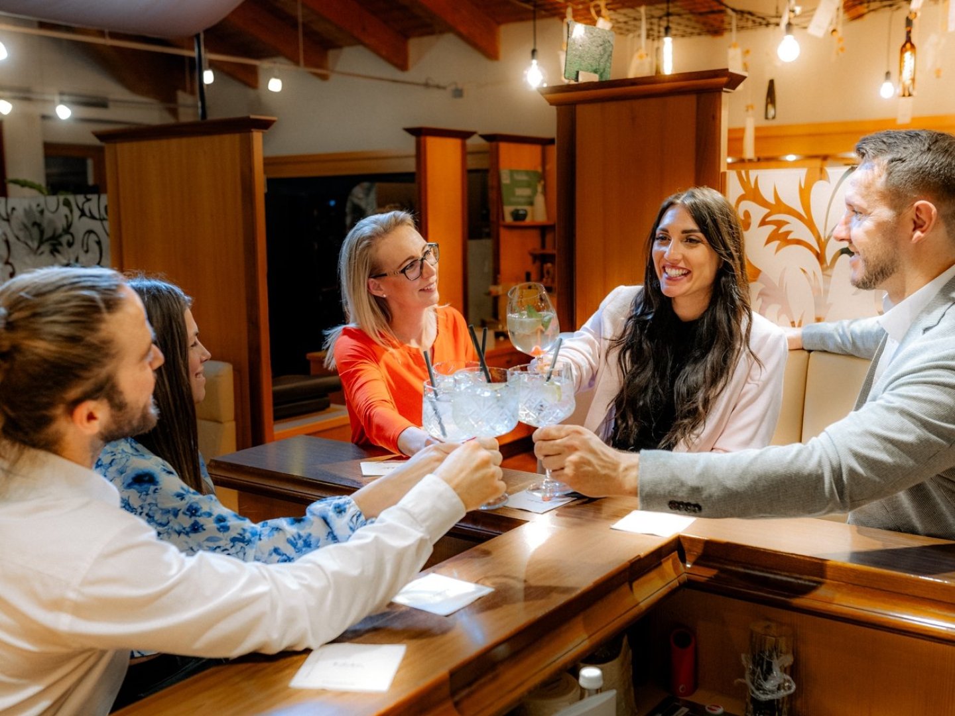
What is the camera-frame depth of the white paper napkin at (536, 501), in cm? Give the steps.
Edges: (505, 504), (573, 499)
True size across the line of sight ≈ 14.5 cm
Size in pixels = √((573 − 505)² + (504 − 499)²) = 68 px
Focal length ≈ 950 px
Depth = focal length × true size / size in pixels = 950 × 14.5 / 68 = 202.6 cm
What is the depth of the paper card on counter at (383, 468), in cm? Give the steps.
Edges: (359, 464), (406, 462)
True size across the line of sight ≈ 11.9 cm
Size in pixels = √((406 − 359)² + (464 − 462)²) = 47 px
Depth = focal length × true size / size in pixels = 950 × 11.9 / 47 = 240.5 cm
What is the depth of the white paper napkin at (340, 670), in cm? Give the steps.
Edges: (290, 686), (405, 646)
True size across the line of sight ≈ 16.3 cm
Size in pixels = √((405 − 290)² + (686 − 646)²) = 122 px
Depth = focal length × true size / size in pixels = 950 × 16.3 / 122 = 126.9 cm
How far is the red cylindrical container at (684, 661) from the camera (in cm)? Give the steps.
Edges: (682, 626), (684, 697)
True size across the line of sight ≈ 13.4 cm
Size in pixels = √((684 − 682)² + (697 − 626)²) = 71 px
Depth = focal length × true size / size in pixels = 950 × 13.4 / 71 = 179.3 cm
